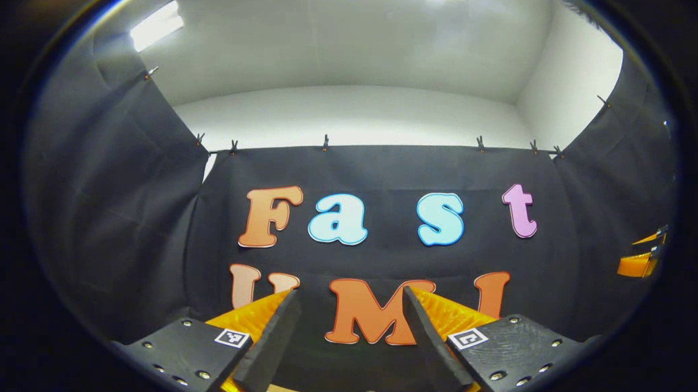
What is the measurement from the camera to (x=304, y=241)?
74.3cm

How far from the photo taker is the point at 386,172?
0.83 metres

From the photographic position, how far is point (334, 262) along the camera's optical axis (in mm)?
692

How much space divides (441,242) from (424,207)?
156mm

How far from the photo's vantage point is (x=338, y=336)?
1.853 feet

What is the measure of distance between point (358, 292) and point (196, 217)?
80.8 cm

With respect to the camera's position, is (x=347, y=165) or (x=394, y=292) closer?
(x=394, y=292)

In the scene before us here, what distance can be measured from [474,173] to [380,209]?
1.418ft

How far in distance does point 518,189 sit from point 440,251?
476mm

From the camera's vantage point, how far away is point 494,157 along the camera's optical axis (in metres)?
0.79

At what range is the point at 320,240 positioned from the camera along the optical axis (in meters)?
0.74

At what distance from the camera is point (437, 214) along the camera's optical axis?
722 mm

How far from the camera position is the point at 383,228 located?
0.73 metres

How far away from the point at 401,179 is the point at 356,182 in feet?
0.58

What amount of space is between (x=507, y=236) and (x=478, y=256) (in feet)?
0.51

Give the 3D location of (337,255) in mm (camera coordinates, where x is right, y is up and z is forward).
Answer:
(-39, -229, 705)

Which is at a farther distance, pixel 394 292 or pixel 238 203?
pixel 238 203

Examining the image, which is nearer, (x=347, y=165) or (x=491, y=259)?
(x=491, y=259)

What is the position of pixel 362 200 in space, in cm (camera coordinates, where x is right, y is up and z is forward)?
(5.0, -1.7, 79.6)

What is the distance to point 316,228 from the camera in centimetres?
76.1

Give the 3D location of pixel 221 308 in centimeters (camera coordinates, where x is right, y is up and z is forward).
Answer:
(-52.9, -55.0, 66.6)
